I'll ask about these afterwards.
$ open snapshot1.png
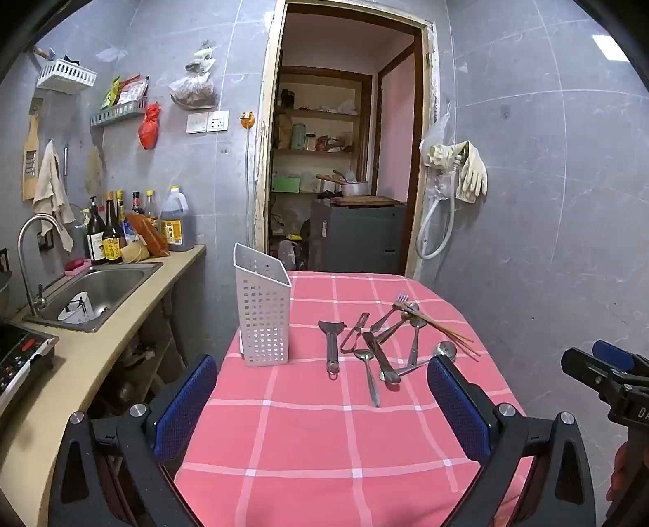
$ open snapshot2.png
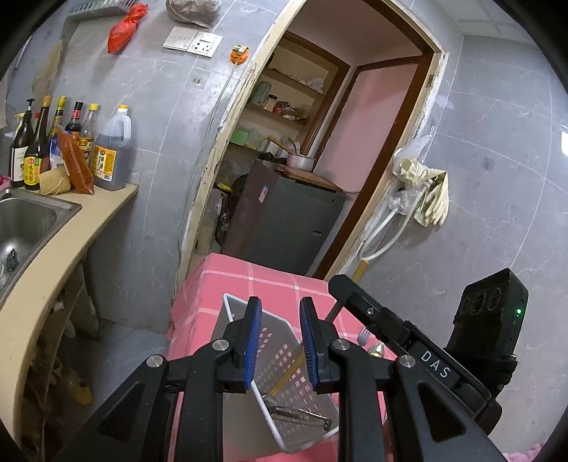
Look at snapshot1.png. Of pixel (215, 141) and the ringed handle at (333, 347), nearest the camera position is the ringed handle at (333, 347).
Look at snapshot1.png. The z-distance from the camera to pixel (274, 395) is 29.7 cm.
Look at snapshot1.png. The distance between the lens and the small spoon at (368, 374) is 35.0 cm.
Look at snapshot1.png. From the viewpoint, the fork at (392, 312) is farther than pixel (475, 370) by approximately 20.0 cm.
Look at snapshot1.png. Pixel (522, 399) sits 54.6 cm from the camera.
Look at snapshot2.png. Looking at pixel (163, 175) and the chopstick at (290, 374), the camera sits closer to the chopstick at (290, 374).
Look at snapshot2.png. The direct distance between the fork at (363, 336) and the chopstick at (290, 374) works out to 31.2 cm.
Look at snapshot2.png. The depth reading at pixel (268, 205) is 116.5 cm.
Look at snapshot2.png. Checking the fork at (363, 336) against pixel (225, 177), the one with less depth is the fork at (363, 336).
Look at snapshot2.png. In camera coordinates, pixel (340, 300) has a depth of 15.1 cm.
